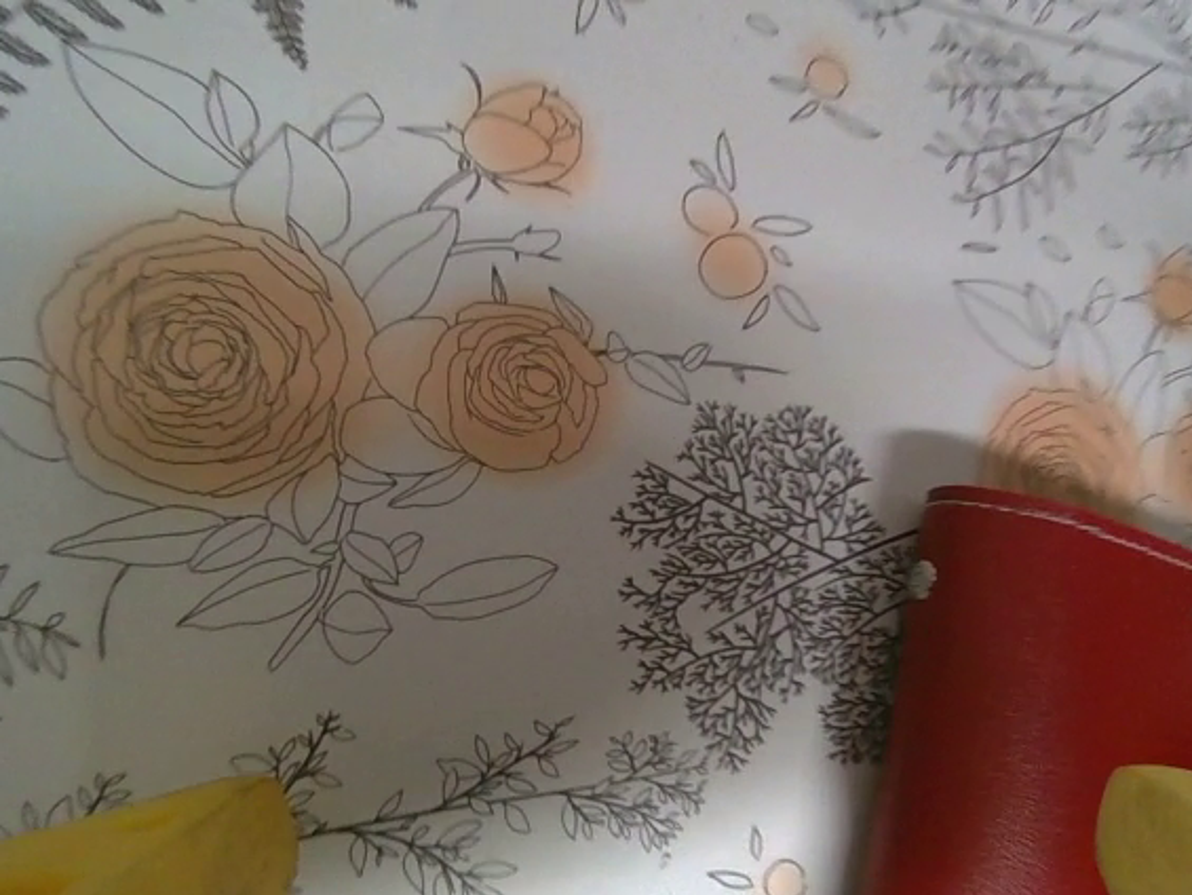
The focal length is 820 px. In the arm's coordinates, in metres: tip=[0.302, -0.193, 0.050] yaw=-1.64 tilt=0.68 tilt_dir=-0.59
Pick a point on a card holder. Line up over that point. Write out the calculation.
Card holder: at (1077, 649)
Where the gripper would land: (614, 760)
Offset right in the image: about 0.069 m
Offset up in the image: about 0.016 m
Image right, in the arm's axes = (cos(yaw), sin(yaw)) = (cos(-1.64), sin(-1.64)) = (-0.069, -0.998)
Image up, in the arm's axes = (-sin(yaw), cos(yaw)) = (0.998, -0.069)
Move = offset right * image right + offset up * image up = 0.069 * (-0.069, -0.998) + 0.016 * (0.998, -0.069) = (0.011, -0.070) m
Goal = tip + move = (0.302, -0.193) + (0.011, -0.070) = (0.313, -0.263) m
Length of the move = sqrt(0.011^2 + (-0.070)^2) = 0.071 m
Lined up already (within 0.02 m)? 0.071 >= 0.02, so no
